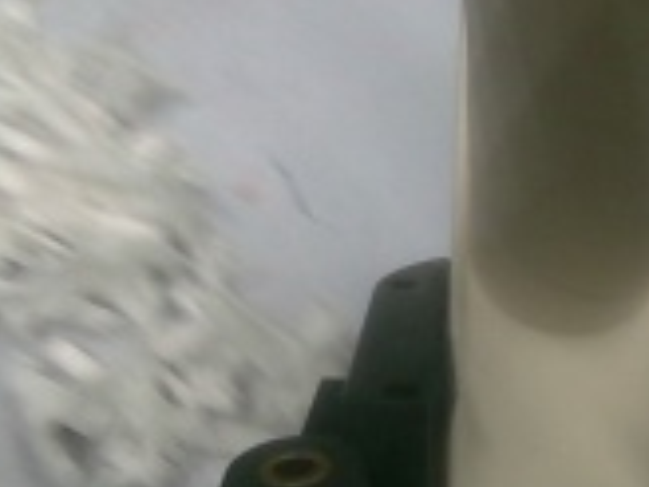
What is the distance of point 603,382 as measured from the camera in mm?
85

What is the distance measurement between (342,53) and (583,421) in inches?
8.69

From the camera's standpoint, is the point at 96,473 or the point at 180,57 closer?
the point at 96,473

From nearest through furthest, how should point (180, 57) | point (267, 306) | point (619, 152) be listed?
1. point (619, 152)
2. point (267, 306)
3. point (180, 57)

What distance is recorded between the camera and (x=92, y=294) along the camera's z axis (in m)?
0.232

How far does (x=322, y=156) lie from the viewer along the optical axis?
264mm

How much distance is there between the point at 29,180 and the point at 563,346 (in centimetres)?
19.3

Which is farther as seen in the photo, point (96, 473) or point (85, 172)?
point (85, 172)

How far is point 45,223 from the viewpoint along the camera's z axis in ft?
0.797

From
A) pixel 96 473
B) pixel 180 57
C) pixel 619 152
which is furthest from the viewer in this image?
pixel 180 57

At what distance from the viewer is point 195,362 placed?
224mm

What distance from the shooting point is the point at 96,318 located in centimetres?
22.8

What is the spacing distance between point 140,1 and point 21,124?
61mm

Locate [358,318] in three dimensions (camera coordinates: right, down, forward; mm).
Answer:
(10, 20, 233)

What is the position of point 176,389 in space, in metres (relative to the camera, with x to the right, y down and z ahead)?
(-0.035, 0.036, 0.220)

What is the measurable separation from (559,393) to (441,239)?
164mm

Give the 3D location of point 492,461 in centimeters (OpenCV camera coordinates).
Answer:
(1.6, 2.1, 8.2)

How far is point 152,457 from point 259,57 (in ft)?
0.439

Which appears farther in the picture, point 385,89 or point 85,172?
point 385,89

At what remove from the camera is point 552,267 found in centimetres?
9.0

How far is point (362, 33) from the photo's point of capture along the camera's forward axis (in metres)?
0.294

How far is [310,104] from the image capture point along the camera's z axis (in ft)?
0.902

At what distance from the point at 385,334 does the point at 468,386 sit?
0.010 metres
